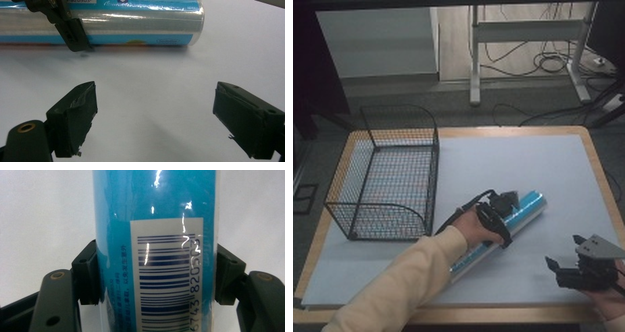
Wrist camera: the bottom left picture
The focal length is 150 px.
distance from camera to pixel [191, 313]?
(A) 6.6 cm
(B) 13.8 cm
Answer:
(A)
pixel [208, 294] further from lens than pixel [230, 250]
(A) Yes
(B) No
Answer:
(B)
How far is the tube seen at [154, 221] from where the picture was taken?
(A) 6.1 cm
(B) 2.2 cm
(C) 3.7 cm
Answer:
(A)
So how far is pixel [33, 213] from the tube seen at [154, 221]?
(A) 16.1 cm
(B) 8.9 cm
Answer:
(B)
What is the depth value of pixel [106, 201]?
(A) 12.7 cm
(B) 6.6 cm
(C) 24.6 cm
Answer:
(B)
